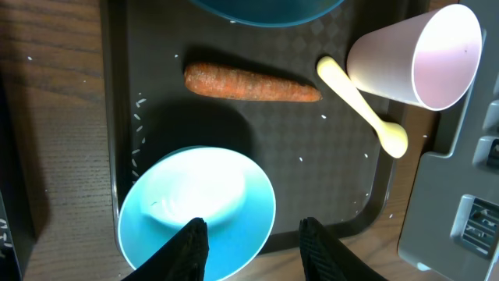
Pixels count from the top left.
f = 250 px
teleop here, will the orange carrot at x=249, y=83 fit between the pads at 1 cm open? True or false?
false

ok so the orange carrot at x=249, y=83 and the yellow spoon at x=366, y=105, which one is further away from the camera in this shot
The yellow spoon is further.

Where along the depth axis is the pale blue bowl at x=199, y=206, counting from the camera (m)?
Estimated at 0.238 m.

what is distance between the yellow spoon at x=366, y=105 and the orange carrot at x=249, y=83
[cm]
About 14.1 cm.

